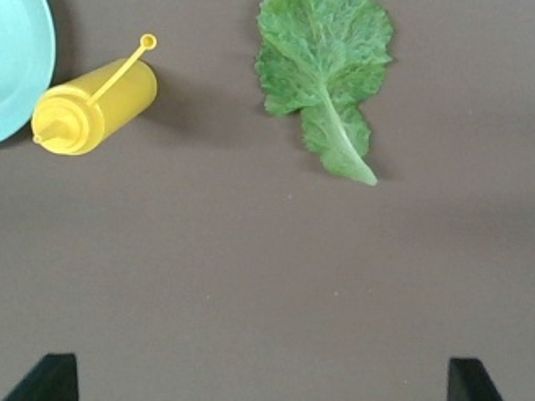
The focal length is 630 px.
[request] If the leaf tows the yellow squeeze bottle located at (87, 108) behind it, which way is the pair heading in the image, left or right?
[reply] right
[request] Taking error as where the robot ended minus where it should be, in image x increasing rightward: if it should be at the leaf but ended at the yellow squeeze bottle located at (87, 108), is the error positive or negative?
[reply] negative
